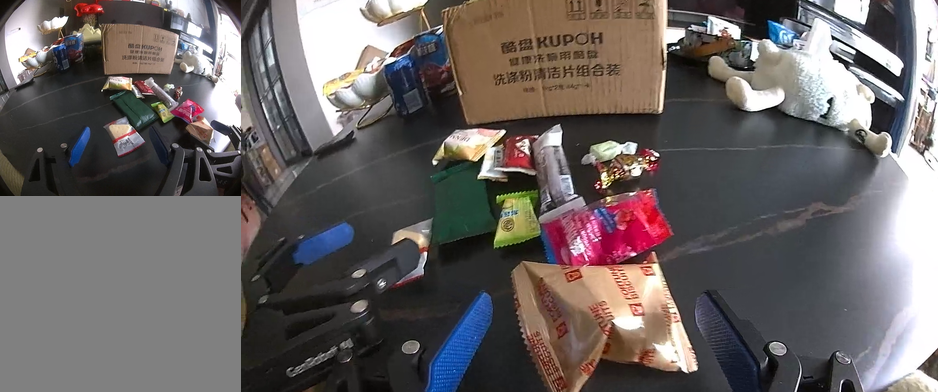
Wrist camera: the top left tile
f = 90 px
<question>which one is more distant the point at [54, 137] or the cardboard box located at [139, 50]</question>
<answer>cardboard box located at [139, 50]</answer>
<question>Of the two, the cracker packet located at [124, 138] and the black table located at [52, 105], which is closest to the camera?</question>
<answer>cracker packet</answer>
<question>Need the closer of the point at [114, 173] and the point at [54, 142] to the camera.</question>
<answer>point at [114, 173]</answer>
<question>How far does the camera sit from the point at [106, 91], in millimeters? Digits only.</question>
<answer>219</answer>
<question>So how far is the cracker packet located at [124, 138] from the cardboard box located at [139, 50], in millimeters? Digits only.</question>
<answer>221</answer>
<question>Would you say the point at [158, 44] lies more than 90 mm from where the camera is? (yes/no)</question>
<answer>Yes.</answer>
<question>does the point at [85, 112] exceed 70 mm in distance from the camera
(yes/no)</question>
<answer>Yes.</answer>
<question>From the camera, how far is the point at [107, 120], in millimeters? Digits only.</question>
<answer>162</answer>
